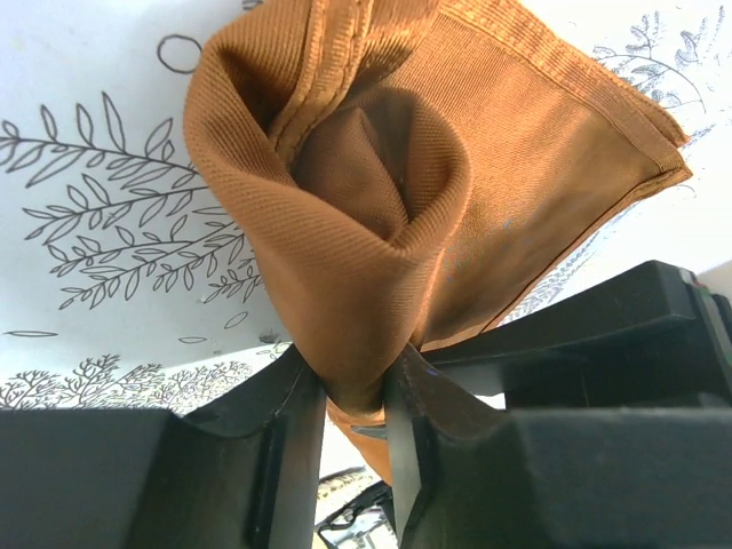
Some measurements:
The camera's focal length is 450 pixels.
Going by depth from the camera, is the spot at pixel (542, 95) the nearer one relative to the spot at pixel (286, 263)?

No.

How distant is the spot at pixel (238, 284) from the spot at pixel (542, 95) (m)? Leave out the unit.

0.091

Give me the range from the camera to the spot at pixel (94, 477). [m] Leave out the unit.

0.030

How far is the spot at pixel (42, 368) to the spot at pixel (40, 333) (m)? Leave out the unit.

0.013

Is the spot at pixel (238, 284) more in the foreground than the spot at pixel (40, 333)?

No.

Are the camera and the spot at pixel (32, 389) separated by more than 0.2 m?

No.

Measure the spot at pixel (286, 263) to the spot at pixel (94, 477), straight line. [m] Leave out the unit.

0.051

